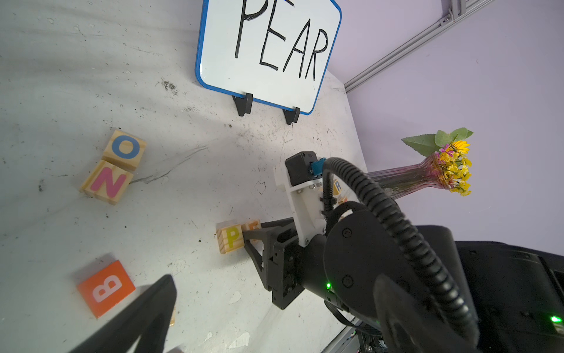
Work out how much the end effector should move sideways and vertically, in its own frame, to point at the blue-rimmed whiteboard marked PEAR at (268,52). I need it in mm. 16 mm left / 110 mm up
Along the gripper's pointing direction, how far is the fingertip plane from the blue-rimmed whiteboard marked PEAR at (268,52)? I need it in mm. 331 mm
